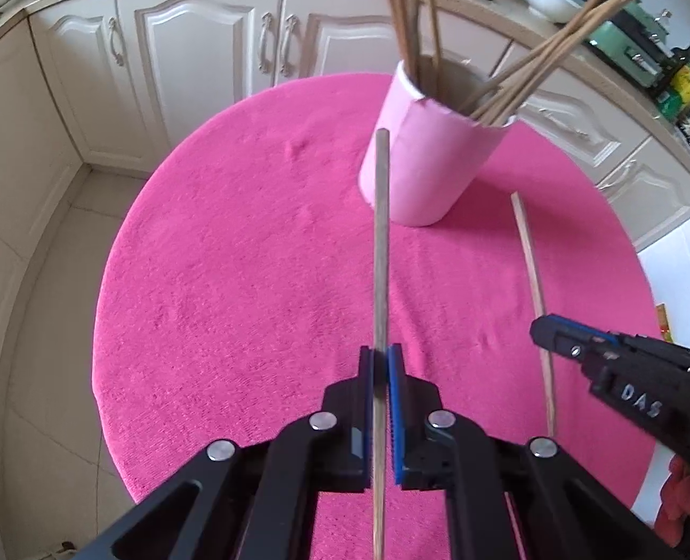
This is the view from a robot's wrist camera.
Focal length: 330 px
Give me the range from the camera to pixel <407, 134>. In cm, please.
17.7 cm
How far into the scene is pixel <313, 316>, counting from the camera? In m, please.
0.208 m
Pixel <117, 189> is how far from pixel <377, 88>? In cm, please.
110.1 cm
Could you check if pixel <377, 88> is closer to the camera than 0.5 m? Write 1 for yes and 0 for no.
1
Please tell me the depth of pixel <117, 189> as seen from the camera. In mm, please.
967 mm
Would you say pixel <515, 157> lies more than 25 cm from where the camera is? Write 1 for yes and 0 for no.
1
